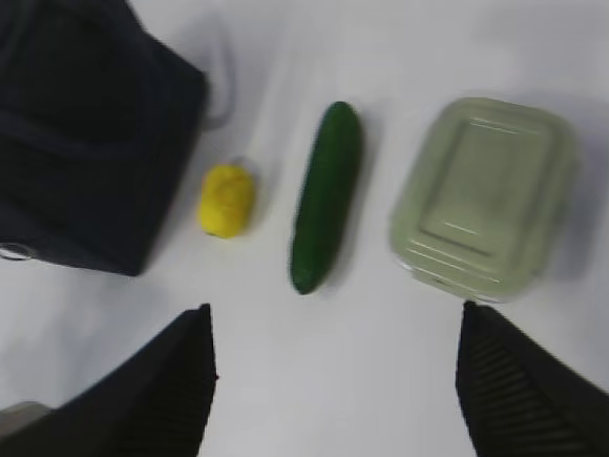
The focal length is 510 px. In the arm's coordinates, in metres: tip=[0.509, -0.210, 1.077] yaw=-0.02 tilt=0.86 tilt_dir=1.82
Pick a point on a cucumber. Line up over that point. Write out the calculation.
Cucumber: pixel (327, 193)
Going straight down, the gripper lands at: (439, 411)
Error right in the image ≈ -0.072 m
Error up in the image ≈ 0.168 m
Image right, in the arm's axes = (cos(yaw), sin(yaw)) = (cos(-0.02), sin(-0.02)) = (1.000, -0.020)
Image up, in the arm's axes = (-sin(yaw), cos(yaw)) = (0.020, 1.000)
Move = error right × image right + error up × image up = -0.072 × (1.000, -0.020) + 0.168 × (0.020, 1.000) = (-0.069, 0.169) m
Target = tip + move = (0.509, -0.210) + (-0.069, 0.169) = (0.440, -0.041) m
Length of the move = √((-0.069)² + 0.169²) = 0.183 m
Already lined up (within 0.02 m)? 0.183 ≥ 0.02, so no
